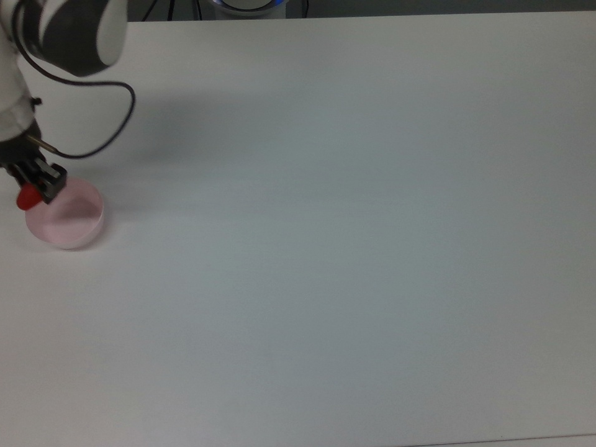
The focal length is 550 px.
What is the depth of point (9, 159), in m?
0.692
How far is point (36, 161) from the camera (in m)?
0.725
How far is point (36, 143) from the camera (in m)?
0.709
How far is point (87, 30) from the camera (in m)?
0.577
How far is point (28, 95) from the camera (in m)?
0.649
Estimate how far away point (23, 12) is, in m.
0.575
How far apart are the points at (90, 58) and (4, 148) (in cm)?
17.4
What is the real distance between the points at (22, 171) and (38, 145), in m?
0.048
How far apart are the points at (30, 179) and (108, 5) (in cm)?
28.6
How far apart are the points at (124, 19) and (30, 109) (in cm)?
15.8
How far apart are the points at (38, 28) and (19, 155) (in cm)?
18.2
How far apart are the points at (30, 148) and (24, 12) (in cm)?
18.3
